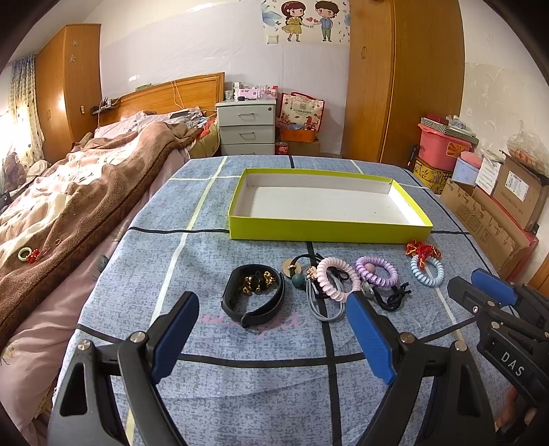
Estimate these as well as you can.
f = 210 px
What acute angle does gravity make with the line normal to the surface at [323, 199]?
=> About 2 degrees.
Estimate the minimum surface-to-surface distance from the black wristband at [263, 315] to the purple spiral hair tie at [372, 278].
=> About 7.8 cm.
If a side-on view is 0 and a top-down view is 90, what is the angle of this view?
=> About 37 degrees.
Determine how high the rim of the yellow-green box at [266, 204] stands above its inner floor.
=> About 3.0 cm.
